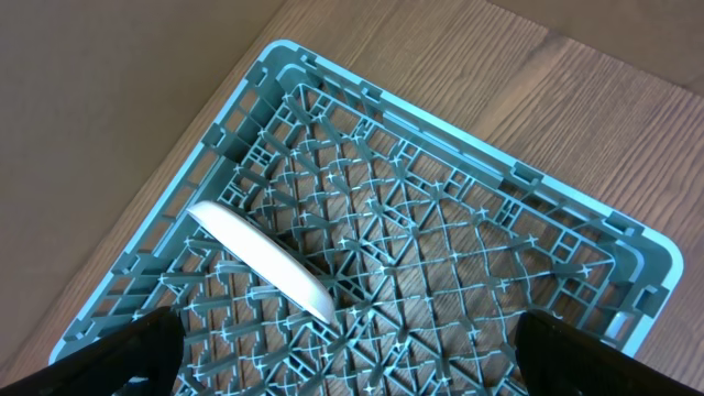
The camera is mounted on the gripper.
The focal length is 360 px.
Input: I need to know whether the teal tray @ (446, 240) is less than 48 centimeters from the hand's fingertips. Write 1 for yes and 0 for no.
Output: 1
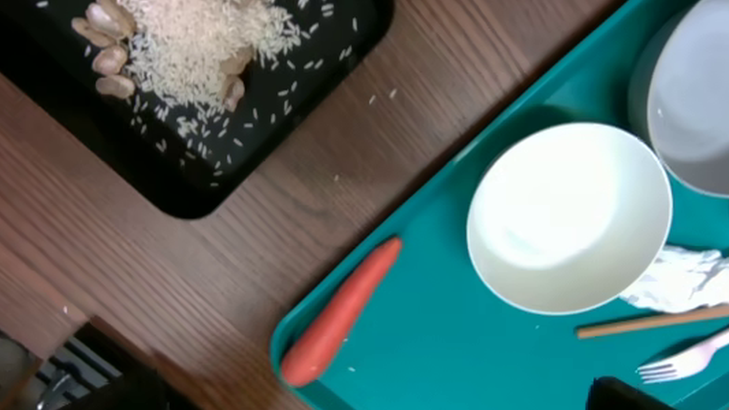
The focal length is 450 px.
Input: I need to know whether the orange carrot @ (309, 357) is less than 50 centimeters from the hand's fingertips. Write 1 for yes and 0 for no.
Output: 1
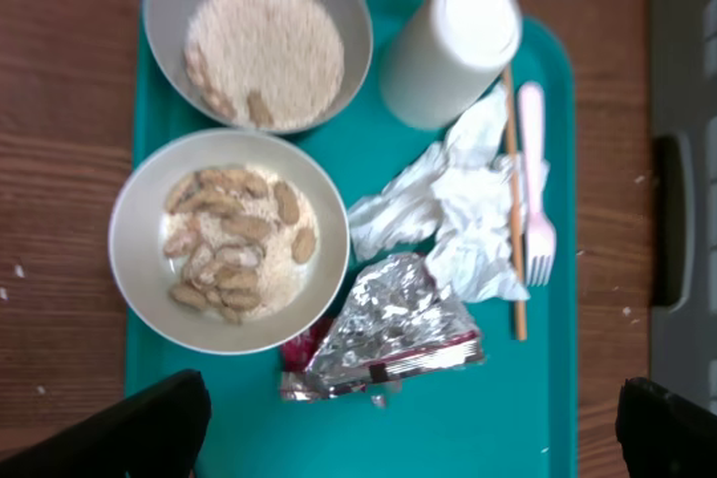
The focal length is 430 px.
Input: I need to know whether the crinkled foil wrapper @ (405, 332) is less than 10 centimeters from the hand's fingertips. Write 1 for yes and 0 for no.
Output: 0
